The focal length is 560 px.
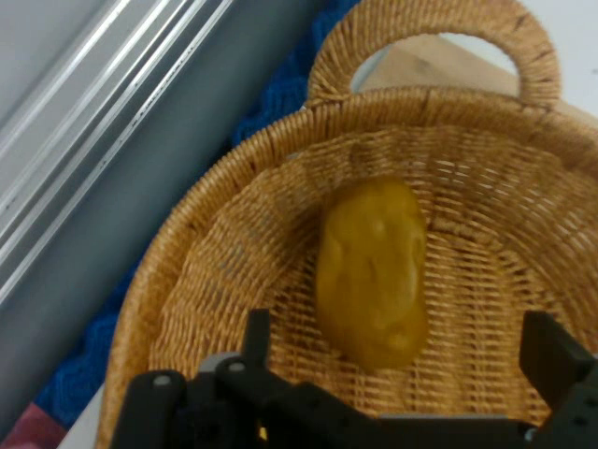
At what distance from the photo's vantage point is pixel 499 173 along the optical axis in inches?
11.74

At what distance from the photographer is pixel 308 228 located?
0.32 m

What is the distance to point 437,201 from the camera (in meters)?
0.32
